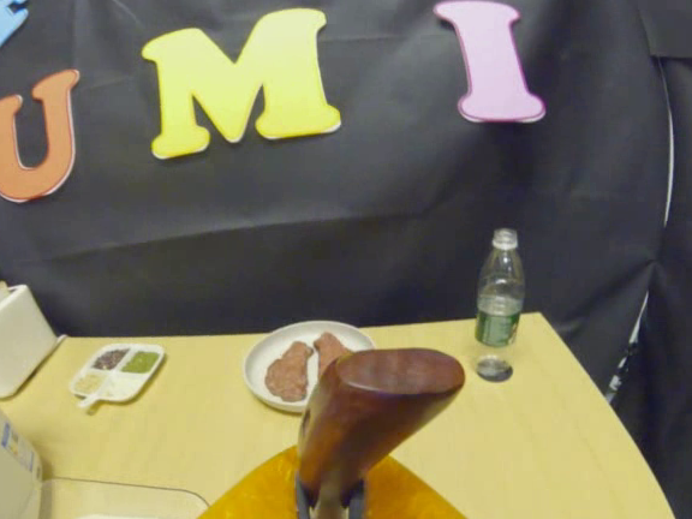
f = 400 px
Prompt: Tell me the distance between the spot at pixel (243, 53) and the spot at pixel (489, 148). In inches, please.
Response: roughly 19.7 in

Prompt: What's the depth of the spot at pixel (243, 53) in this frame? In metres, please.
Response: roughly 0.614 m

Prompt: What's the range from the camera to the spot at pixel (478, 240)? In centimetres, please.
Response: roughly 72.2 cm

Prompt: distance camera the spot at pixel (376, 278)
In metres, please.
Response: roughly 0.740 m

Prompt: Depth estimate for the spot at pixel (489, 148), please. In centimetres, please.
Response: roughly 66.5 cm

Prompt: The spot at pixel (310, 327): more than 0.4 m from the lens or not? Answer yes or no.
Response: yes

